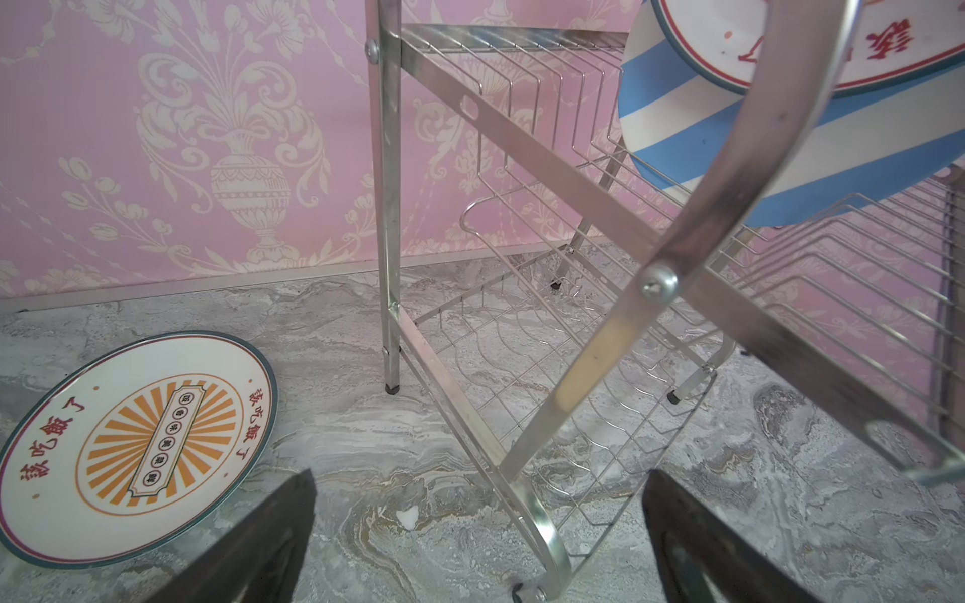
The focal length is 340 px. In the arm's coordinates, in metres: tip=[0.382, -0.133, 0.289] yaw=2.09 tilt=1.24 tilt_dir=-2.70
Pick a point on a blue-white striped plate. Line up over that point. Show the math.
Blue-white striped plate: pixel (879, 136)
Going straight down, the gripper lands at: (413, 590)
Gap right in the image ≈ 0.200 m
Gap up in the image ≈ 0.147 m
Image right, in the arm's axes = (cos(yaw), sin(yaw)) = (cos(2.09), sin(2.09)) = (-0.496, 0.868)
Image up, in the arm's axes = (-sin(yaw), cos(yaw)) = (-0.868, -0.496)
Move = gap right × image right + gap up × image up = 0.200 × (-0.496, 0.868) + 0.147 × (-0.868, -0.496) = (-0.227, 0.101) m
Goal = tip + move = (0.382, -0.133) + (-0.227, 0.101) = (0.155, -0.032) m
Distance to move = √((-0.227)² + 0.101²) = 0.248 m
Lined up before the move (within 0.02 m)? 0.248 ≥ 0.02, so no
